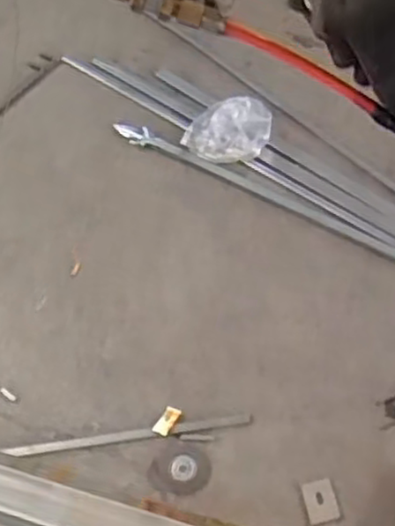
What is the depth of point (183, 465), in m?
1.48
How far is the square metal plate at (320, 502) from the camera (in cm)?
142.9
